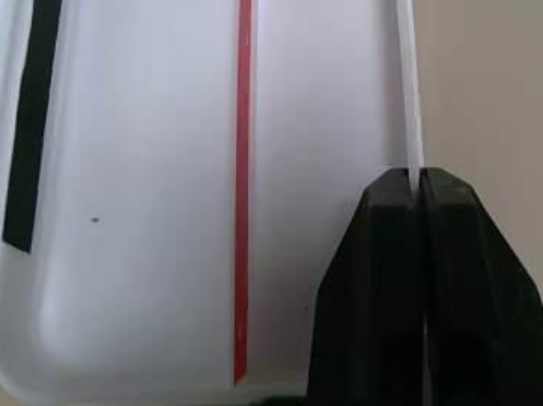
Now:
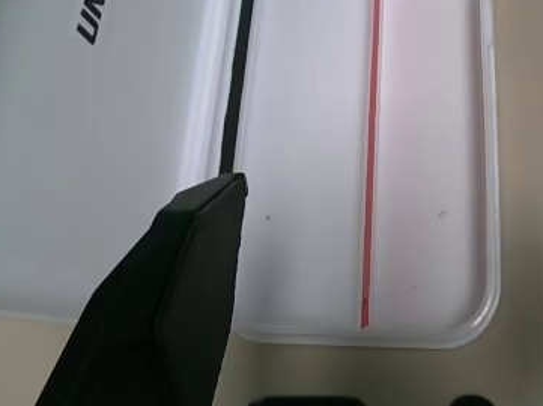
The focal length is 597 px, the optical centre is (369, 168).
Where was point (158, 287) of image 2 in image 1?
on the gripper
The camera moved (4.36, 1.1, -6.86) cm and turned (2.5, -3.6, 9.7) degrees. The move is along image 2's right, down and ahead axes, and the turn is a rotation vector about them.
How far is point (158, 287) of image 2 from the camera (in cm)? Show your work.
Same point in image 1: it moves with the camera, so can't triangulate
Estimated depth ~ 8.6 cm
